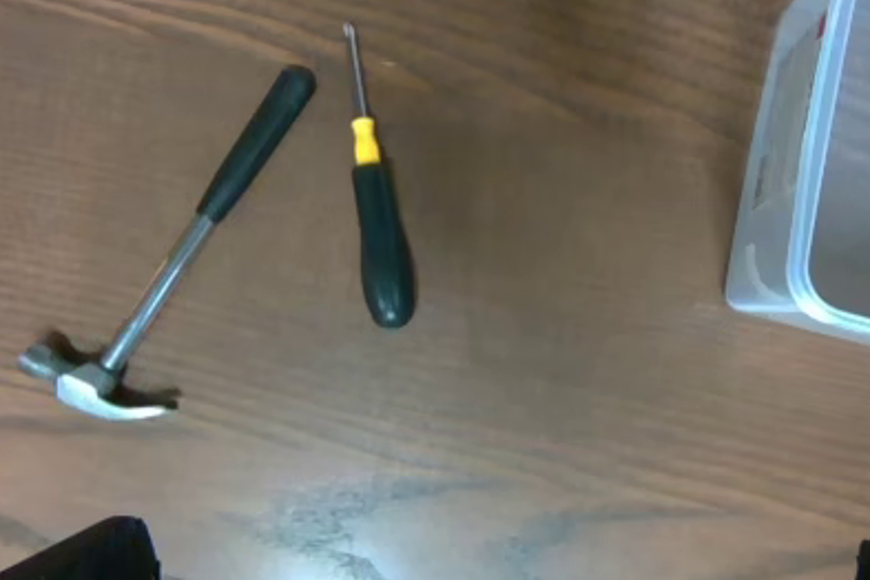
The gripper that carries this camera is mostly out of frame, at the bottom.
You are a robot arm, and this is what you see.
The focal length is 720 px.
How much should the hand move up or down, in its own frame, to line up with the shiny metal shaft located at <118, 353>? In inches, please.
down 3.5 in

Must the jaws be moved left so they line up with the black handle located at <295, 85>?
yes

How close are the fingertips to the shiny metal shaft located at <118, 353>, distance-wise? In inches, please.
11.4 in

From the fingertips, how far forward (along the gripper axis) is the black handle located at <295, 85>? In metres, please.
0.280 m

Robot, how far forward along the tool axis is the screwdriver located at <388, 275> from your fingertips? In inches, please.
9.2 in

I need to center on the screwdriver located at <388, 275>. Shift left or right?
left

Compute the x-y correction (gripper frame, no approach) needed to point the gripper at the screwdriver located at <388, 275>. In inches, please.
left 2.2 in; down 2.4 in

